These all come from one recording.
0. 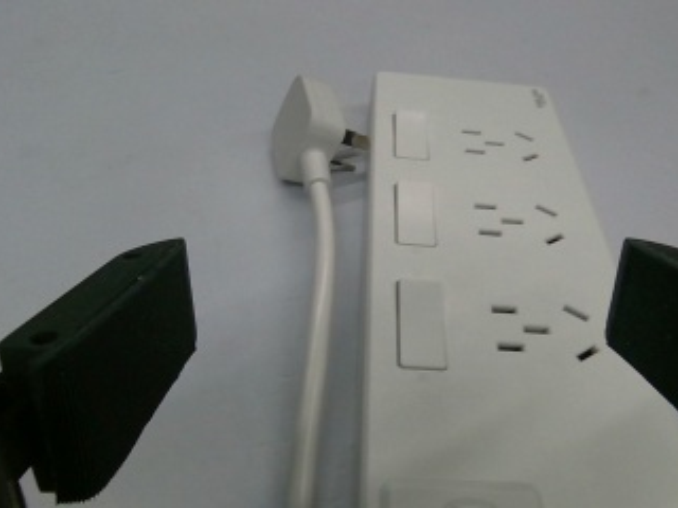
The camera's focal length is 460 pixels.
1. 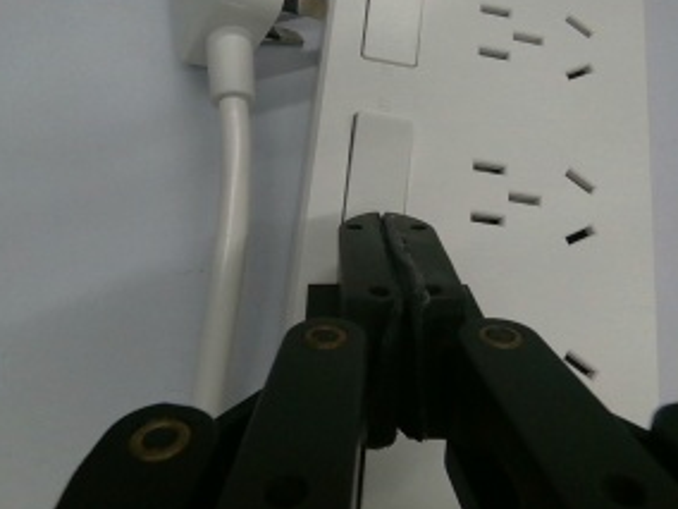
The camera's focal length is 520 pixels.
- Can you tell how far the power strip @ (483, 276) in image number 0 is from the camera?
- 14.8 centimetres
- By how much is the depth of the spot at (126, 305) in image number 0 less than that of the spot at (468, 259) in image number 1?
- 4.2 centimetres
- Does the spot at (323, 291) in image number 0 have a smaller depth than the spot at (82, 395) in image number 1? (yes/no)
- no
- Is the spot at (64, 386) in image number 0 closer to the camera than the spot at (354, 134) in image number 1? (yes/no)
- yes
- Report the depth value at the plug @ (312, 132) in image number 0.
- 18.0 centimetres
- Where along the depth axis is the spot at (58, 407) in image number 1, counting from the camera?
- 12.3 centimetres
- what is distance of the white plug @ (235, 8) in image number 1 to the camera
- 12.0 centimetres
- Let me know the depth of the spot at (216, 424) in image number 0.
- 14.2 centimetres
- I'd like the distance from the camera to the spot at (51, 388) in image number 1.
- 12.4 centimetres
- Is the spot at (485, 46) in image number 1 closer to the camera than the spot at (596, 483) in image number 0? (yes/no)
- no
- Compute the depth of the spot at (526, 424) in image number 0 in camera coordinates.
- 11.8 centimetres
